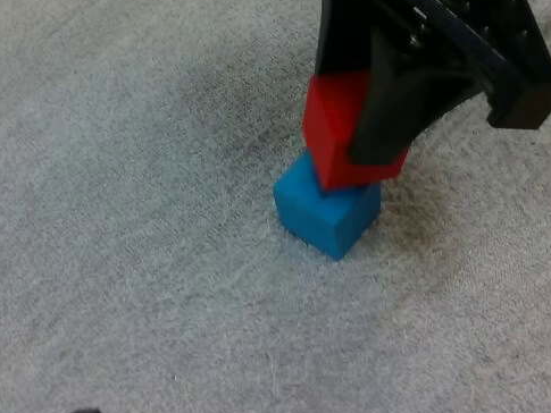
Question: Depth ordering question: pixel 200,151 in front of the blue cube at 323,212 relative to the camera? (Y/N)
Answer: N

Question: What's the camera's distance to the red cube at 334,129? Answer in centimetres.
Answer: 30.4 cm

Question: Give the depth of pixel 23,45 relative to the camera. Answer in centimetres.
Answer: 48.6 cm

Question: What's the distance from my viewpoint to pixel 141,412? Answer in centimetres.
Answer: 35.8 cm

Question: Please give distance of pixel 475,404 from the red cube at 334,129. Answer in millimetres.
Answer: 147 mm

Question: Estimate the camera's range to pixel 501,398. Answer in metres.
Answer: 0.326 m

